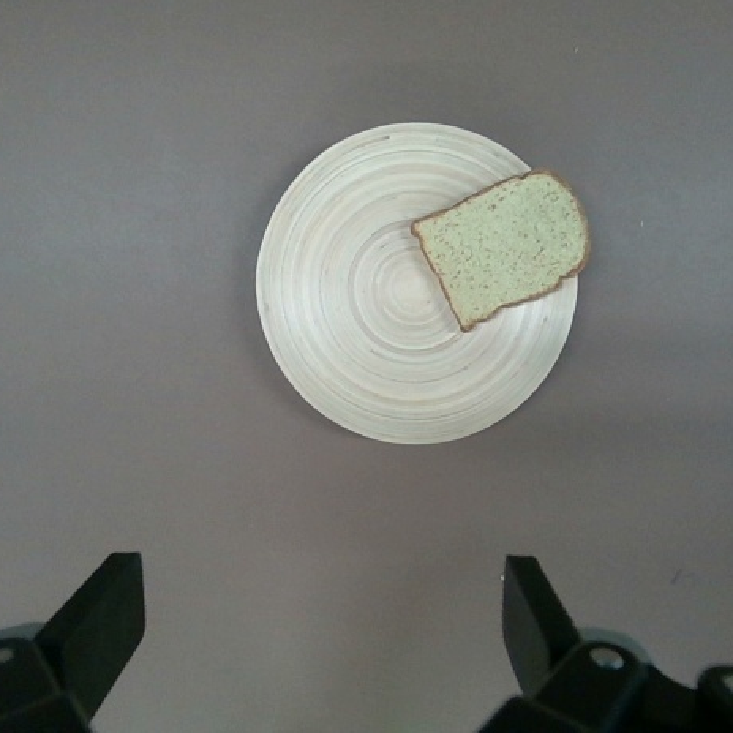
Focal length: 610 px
Measured from the camera, the bread located at <504, 247> is 567 mm away.
For the bread located at <504, 247>, the width is 142 mm.
The direct distance between the plate located at <375, 307> and the bread located at <504, 247> works out to 138 mm.
Seen from the camera, the plate located at <375, 307> lies at a depth of 612 mm.
